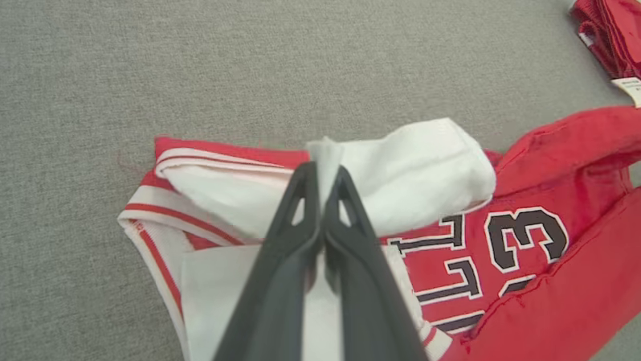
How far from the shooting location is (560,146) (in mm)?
272

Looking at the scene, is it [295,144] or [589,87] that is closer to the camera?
[295,144]

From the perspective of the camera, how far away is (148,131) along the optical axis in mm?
222

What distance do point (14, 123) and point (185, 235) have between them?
109 millimetres

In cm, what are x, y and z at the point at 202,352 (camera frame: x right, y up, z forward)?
(-5.5, -7.9, 18.4)

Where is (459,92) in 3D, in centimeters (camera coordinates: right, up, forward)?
(11.9, 7.6, 33.5)

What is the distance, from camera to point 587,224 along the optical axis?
0.322 metres

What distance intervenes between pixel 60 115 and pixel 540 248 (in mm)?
329

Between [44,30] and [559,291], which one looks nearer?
[44,30]

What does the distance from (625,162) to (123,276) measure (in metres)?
0.384

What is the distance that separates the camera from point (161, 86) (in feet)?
0.778

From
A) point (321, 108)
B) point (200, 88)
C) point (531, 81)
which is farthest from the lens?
point (531, 81)

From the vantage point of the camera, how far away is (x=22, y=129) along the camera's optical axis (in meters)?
0.199

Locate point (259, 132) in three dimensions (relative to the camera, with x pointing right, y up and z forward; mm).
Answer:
(-39, 31, 248)

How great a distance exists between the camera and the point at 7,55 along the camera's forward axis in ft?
0.695

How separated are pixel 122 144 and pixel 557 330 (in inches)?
11.80

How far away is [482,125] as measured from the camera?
0.327 m

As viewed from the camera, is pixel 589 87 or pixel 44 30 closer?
pixel 44 30

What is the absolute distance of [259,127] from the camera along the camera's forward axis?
250 mm

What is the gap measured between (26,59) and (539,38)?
18.78 inches

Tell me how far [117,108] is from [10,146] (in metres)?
0.057

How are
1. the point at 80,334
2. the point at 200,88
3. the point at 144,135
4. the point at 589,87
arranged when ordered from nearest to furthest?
the point at 80,334
the point at 144,135
the point at 200,88
the point at 589,87

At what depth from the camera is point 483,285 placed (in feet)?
0.865
